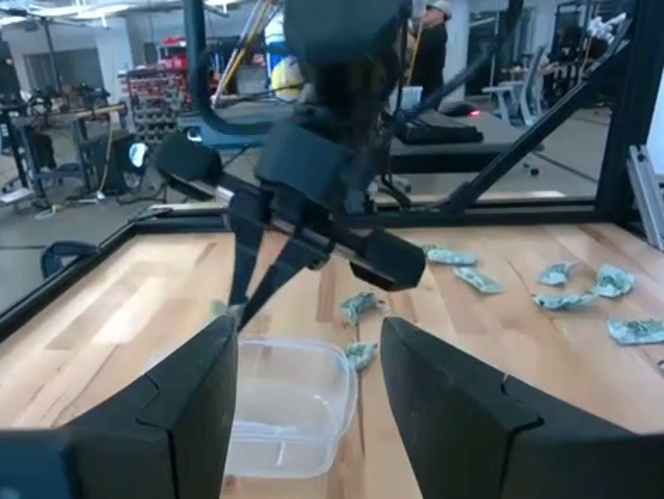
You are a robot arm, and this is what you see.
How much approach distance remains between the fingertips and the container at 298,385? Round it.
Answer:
Roughly 7 in.
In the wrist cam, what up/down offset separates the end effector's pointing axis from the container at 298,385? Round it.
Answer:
6 in down.
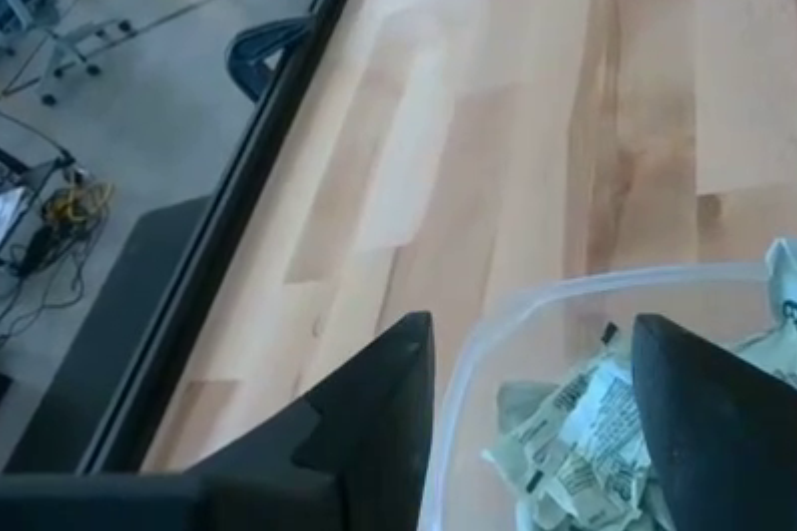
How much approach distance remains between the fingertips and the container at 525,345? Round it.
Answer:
Roughly 5 in.
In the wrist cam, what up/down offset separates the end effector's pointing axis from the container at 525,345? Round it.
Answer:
3 in down.
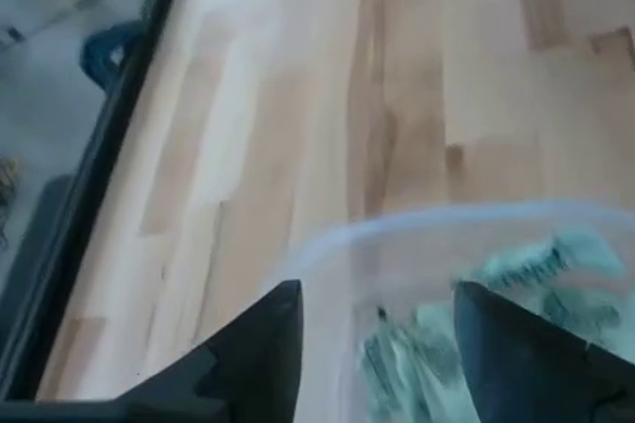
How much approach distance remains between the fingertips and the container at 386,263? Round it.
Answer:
Roughly 4 in.
